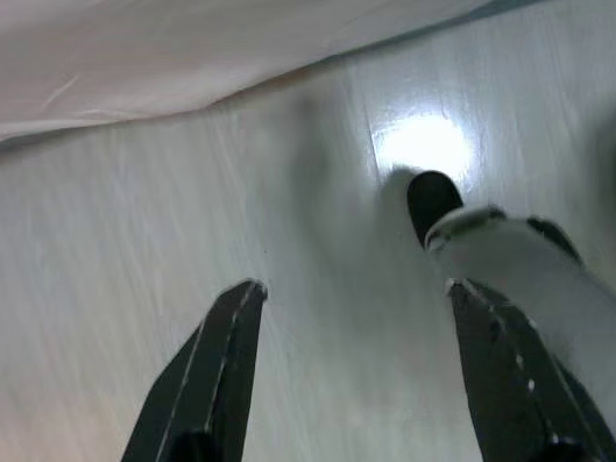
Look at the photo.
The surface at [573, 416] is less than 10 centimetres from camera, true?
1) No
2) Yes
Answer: 2)
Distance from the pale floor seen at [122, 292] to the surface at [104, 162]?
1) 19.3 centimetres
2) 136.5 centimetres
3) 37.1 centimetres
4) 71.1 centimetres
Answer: 1)
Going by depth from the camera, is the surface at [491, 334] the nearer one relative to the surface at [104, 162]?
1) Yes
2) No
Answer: 1)
